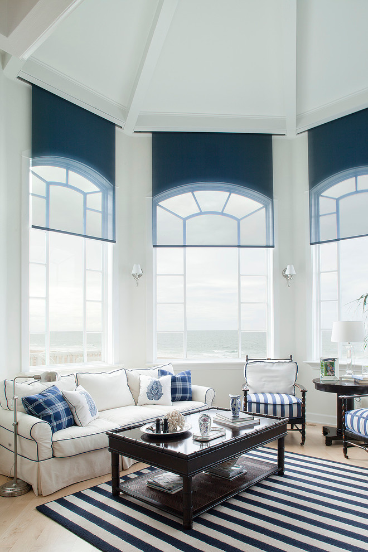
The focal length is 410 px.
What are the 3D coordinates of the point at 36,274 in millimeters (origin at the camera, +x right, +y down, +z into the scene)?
(-1725, -16, 4836)

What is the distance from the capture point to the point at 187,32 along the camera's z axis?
4.96 meters

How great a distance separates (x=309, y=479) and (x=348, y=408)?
1.63 m

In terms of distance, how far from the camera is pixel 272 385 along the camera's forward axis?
5.14 meters

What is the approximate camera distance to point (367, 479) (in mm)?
3605

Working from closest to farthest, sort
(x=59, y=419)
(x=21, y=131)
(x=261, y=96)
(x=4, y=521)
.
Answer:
(x=4, y=521)
(x=59, y=419)
(x=21, y=131)
(x=261, y=96)

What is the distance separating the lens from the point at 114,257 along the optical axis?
5.65m

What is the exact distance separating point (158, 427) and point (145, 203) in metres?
3.44

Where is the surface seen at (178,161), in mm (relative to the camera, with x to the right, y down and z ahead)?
(-83, -1622, 5879)

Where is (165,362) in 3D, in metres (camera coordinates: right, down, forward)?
(-0.26, 1.18, 5.64)

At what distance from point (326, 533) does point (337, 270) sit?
142 inches

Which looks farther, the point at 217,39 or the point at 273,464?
the point at 217,39

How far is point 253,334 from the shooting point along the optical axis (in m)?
6.07

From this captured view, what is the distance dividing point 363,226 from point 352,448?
2.64 meters

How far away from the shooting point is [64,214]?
198 inches

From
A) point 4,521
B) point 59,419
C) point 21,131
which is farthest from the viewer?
point 21,131

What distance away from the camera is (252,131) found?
591 centimetres

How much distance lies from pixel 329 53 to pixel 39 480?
5554 millimetres

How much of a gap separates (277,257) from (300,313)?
2.79 feet

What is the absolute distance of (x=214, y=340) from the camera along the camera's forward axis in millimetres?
14562

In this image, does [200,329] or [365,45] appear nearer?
[365,45]

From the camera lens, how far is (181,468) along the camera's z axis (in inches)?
110
